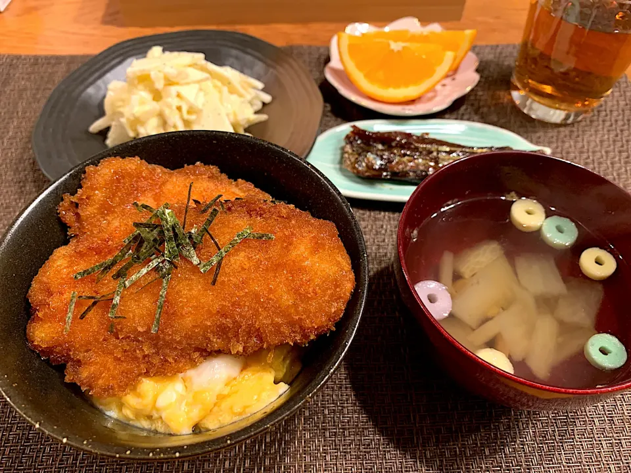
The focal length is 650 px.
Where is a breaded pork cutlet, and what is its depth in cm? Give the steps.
Position in the image: (192, 304)
Endpoints: (32, 309), (348, 259)
Apparent size = √((348 − 32)² + (309 − 259)²) = 320 px
Physical size ≈ 13.6 cm
Depth = focal length × physical size / apparent size = 650 × 13.6 / 320 = 27.6 cm
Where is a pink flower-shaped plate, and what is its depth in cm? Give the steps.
Position in the image: (415, 106)
Endpoints: (327, 65), (474, 86)
Apparent size = √((474 − 327)² + (86 − 65)²) = 148 px
Physical size ≈ 9.8 cm
Depth = focal length × physical size / apparent size = 650 × 9.8 / 148 = 43.0 cm
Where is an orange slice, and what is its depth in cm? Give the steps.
Position in the image: (392, 67)
Endpoints: (340, 58), (446, 73)
Apparent size = √((446 − 340)² + (73 − 58)²) = 107 px
Physical size ≈ 7.0 cm
Depth = focal length × physical size / apparent size = 650 × 7.0 / 107 = 42.5 cm
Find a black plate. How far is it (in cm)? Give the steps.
Position in the image: (218, 49)
Endpoints: (41, 114), (311, 79)
Apparent size = √((311 − 41)² + (114 − 79)²) = 272 px
Physical size ≈ 17.1 cm
Depth = focal length × physical size / apparent size = 650 × 17.1 / 272 = 40.9 cm
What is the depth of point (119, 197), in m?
0.304
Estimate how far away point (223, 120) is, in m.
0.386
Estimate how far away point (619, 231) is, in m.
0.316
